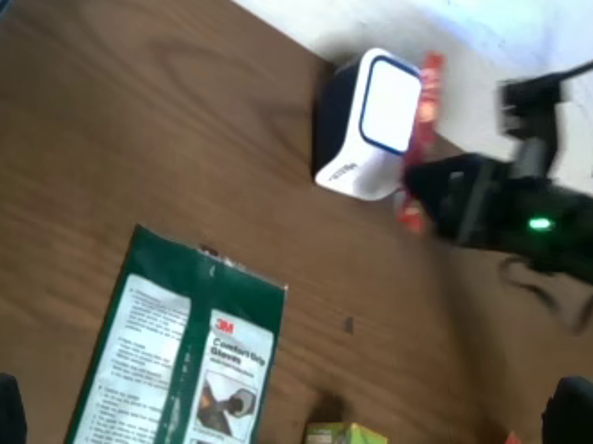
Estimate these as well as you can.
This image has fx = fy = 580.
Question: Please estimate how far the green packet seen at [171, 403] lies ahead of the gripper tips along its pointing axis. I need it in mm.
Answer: 227

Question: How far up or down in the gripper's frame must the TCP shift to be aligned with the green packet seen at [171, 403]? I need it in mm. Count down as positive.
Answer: 229

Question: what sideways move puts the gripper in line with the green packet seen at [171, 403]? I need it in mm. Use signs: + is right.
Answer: -75

